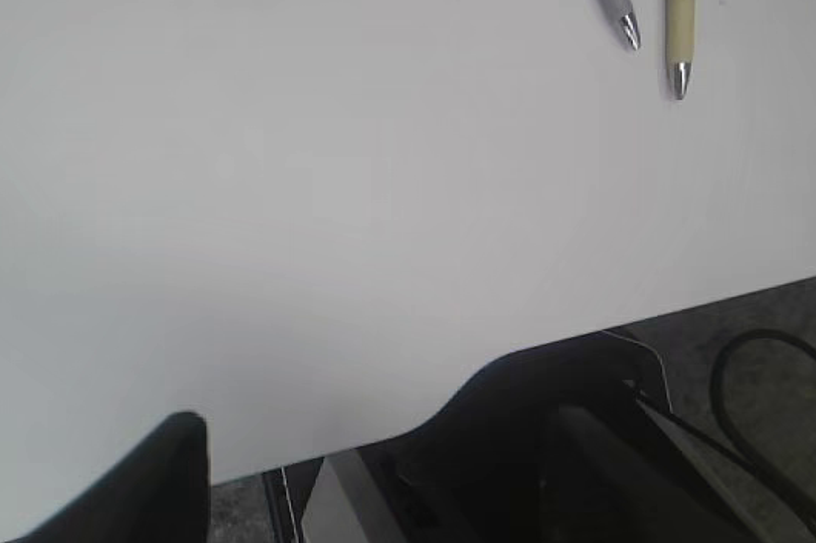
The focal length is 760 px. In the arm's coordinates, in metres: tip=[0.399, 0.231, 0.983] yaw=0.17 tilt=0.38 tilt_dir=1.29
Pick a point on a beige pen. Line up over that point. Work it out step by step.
Beige pen: at (681, 5)
Spot straight below the gripper: (287, 322)
Gap right in the image ~ 0.179 m
Gap up in the image ~ 0.147 m
Image right, in the arm's axes = (cos(yaw), sin(yaw)) = (cos(0.17), sin(0.17)) = (0.986, 0.169)
Image up, in the arm's axes = (-sin(yaw), cos(yaw)) = (-0.169, 0.986)
Move = gap right * image right + gap up * image up = 0.179 * (0.986, 0.169) + 0.147 * (-0.169, 0.986) = (0.152, 0.175) m
New position = tip + move = (0.399, 0.231) + (0.152, 0.175) = (0.551, 0.406) m
Distance to move = sqrt(0.152**2 + 0.175**2) = 0.232 m
Lined up already (within 0.02 m)? 0.232 >= 0.02, so no
